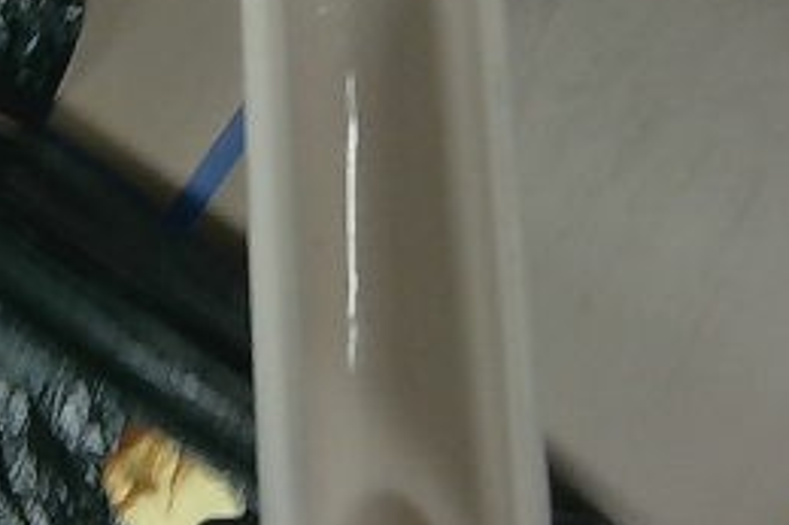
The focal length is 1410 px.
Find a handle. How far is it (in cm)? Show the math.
Position in the image: (399, 447)
Opposite edges: (257, 364), (526, 346)
Apparent size = √((526 - 257)² + (364 - 346)²) = 270 px
True size ≈ 2.8 cm
Distance from the camera = focal length × true size / apparent size = 1410 × 2.8 / 270 = 14.6 cm
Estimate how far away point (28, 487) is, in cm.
50.1
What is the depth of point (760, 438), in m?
0.47
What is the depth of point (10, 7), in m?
0.47
